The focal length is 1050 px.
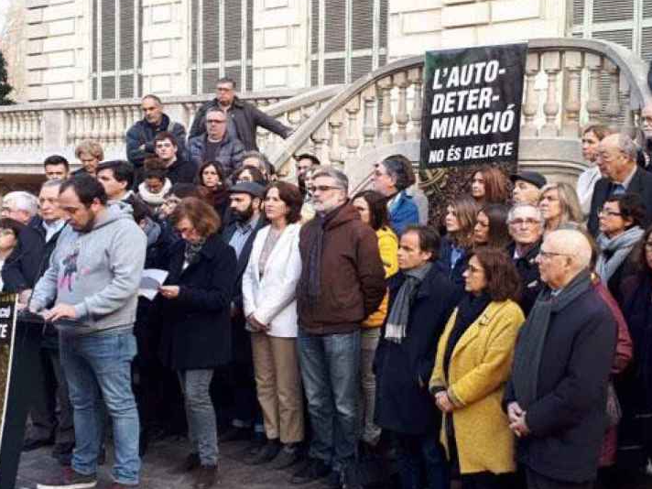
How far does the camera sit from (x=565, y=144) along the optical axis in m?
9.01

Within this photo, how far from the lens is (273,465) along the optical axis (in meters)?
6.76

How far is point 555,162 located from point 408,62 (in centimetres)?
202

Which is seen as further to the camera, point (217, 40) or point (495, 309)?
point (217, 40)

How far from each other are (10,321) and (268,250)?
1.72 metres

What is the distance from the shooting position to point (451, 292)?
5.52 meters

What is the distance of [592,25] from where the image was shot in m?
13.0

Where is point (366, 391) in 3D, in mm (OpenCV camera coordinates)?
(249, 899, 6401)

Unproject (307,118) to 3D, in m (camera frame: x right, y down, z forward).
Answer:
(-0.20, -1.35, 11.27)

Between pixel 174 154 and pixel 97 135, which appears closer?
pixel 174 154

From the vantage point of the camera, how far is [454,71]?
976 cm

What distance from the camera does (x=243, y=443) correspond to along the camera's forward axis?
23.8 ft

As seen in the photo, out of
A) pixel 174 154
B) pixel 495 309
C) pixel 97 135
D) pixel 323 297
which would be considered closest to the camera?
pixel 495 309

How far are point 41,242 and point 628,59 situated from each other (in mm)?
4834

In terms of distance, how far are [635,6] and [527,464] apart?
9.41 m

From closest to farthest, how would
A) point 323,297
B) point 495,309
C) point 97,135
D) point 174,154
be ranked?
1. point 495,309
2. point 323,297
3. point 174,154
4. point 97,135

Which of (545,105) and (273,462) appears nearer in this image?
(273,462)

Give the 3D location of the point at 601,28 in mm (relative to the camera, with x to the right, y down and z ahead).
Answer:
(3434, -2693, 12970)

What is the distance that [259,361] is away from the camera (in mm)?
6722

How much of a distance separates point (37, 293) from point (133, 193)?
1604mm

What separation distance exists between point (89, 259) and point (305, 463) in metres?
1.89

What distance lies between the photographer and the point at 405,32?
15011 millimetres

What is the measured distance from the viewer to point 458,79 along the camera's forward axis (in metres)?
9.72
